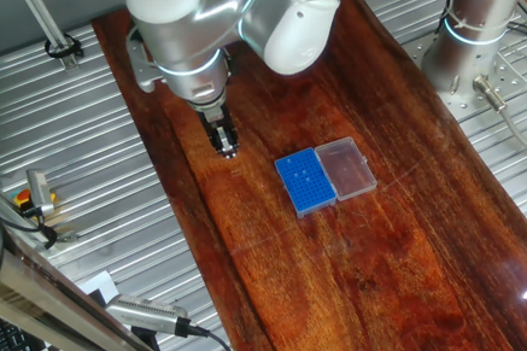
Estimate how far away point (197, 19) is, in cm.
71.8
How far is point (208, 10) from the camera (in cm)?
71.5
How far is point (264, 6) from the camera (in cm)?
71.3
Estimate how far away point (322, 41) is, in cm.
74.9
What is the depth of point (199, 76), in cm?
81.6
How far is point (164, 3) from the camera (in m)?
0.673
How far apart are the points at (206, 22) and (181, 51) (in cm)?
5.7
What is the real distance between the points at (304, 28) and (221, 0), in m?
0.115
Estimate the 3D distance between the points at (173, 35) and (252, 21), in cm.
10.5
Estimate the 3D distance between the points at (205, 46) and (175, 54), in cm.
4.4
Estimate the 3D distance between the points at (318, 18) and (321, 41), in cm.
4.3
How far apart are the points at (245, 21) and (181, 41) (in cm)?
8.9
